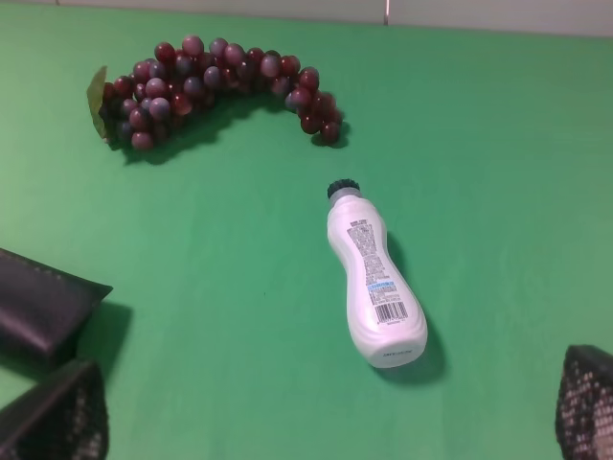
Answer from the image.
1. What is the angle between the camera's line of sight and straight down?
40 deg
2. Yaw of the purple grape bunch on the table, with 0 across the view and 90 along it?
2 deg
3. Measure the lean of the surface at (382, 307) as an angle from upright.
86 deg
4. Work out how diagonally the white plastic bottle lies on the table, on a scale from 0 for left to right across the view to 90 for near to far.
76 deg
